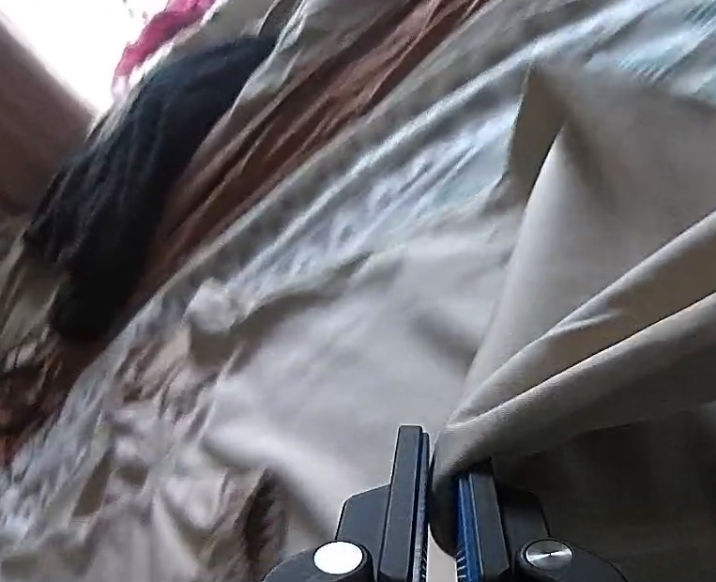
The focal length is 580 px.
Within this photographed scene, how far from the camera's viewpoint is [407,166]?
0.458 metres

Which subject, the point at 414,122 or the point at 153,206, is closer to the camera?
the point at 414,122

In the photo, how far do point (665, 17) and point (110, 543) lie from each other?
0.578 meters

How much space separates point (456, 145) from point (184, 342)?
0.304 meters

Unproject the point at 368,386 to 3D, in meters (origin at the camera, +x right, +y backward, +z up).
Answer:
(0.005, -0.320, -0.053)

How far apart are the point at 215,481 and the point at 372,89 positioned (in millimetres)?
441

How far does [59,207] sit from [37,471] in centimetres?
51.4

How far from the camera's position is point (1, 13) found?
1.116 m

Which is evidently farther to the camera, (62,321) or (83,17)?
(83,17)

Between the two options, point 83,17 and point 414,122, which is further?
point 83,17

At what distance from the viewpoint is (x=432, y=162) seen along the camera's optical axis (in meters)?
0.437

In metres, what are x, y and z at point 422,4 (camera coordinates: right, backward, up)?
(0.073, -0.667, 0.361)

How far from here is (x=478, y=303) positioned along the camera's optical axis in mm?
295

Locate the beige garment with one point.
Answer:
(709, 233)

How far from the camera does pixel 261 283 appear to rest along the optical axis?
51.6cm

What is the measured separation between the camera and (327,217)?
0.500m

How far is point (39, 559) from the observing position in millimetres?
458

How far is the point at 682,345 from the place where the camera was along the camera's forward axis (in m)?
0.098
